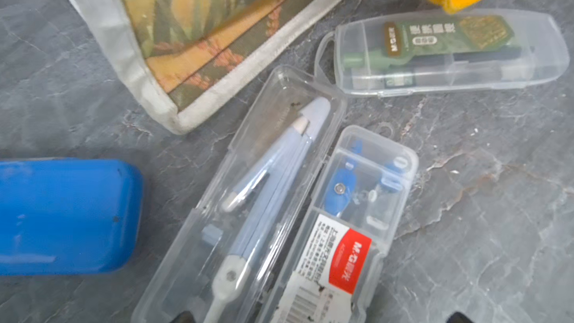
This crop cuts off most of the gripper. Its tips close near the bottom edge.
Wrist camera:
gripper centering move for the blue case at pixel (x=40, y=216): left: 130 mm, then up: 16 mm
